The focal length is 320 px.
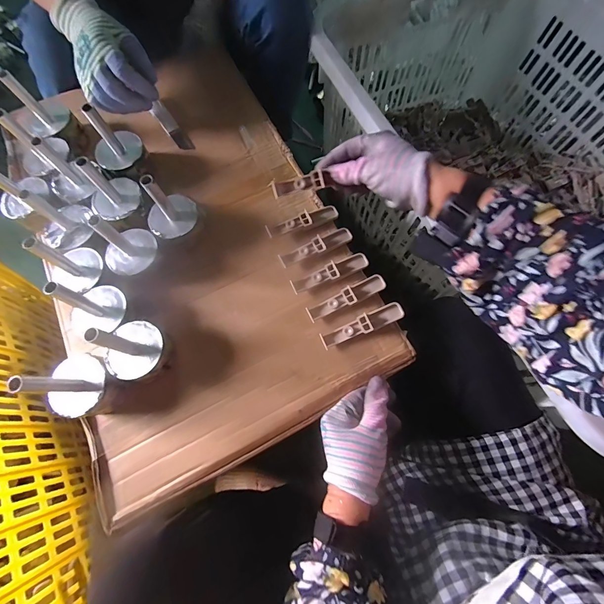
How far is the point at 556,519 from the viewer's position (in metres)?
0.342

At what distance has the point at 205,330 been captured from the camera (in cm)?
38.0

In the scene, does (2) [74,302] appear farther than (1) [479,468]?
No

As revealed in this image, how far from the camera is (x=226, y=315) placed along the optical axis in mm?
389

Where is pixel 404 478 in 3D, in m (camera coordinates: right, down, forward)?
(0.136, 0.236, 0.421)

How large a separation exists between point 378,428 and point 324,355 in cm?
9.4

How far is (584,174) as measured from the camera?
669 millimetres

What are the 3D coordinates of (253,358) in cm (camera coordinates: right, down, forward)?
(-5.7, 6.6, 37.2)

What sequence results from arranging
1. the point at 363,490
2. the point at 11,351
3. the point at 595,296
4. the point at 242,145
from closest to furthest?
the point at 595,296 < the point at 363,490 < the point at 242,145 < the point at 11,351

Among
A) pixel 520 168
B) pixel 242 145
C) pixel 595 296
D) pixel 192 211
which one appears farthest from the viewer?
pixel 520 168

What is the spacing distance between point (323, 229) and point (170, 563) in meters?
0.402

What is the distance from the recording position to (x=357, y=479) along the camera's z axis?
0.307 m

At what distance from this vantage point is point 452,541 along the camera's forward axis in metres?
0.314

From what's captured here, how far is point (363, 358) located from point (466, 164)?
58.2 cm

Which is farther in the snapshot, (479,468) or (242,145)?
(242,145)

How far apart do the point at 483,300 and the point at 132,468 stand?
414 mm

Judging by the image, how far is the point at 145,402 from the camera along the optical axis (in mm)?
355

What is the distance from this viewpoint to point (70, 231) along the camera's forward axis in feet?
1.267

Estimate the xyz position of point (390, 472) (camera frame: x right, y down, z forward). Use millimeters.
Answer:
(121, 234, 432)

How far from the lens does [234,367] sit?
369mm

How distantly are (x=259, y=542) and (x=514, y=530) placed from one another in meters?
0.281

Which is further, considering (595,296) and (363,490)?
(363,490)

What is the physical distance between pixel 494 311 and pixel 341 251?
186 mm
